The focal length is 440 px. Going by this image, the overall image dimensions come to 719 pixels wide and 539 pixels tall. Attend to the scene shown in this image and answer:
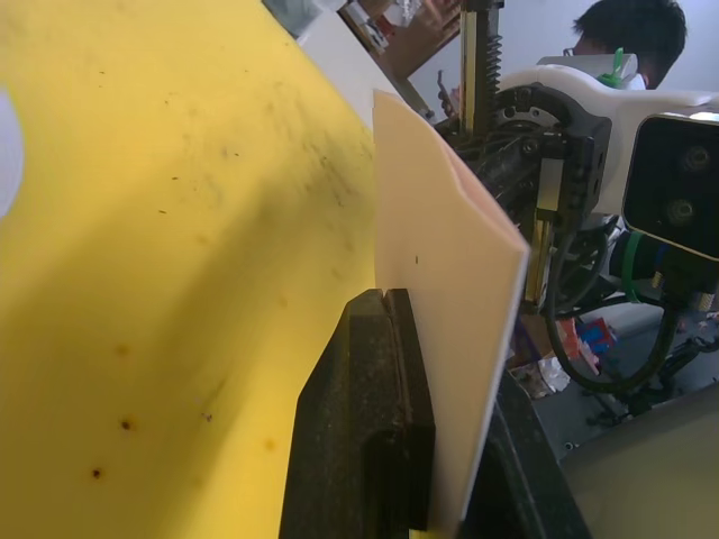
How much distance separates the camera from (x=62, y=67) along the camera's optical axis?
0.573 ft

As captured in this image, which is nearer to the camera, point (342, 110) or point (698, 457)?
point (698, 457)

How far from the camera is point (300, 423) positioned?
61 mm

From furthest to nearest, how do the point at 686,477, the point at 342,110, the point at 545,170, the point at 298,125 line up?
the point at 342,110 → the point at 298,125 → the point at 686,477 → the point at 545,170

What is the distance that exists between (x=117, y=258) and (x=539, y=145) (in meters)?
0.150

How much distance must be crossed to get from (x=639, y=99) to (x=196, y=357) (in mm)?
177

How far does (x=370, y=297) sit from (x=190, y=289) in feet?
0.353

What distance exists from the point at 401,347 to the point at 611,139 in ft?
0.437

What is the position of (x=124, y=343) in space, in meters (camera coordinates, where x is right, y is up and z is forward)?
(-0.075, -0.023, 0.140)

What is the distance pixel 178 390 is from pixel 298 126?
208 mm

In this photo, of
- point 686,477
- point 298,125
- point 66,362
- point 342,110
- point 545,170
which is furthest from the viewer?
point 342,110

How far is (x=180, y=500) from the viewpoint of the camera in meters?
0.131

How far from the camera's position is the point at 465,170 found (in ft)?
0.201

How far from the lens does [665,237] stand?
157 millimetres

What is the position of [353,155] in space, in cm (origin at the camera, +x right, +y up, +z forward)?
(-0.5, 8.9, 34.6)

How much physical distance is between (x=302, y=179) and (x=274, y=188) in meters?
0.032

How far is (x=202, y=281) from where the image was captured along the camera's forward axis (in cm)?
17.6

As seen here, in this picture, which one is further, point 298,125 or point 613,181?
point 298,125

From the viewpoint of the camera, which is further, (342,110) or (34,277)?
(342,110)

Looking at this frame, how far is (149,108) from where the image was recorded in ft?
0.661

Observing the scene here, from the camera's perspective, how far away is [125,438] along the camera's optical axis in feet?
0.417

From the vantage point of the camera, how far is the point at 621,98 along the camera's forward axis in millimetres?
151

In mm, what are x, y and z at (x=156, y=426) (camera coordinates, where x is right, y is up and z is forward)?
(-62, -48, 135)
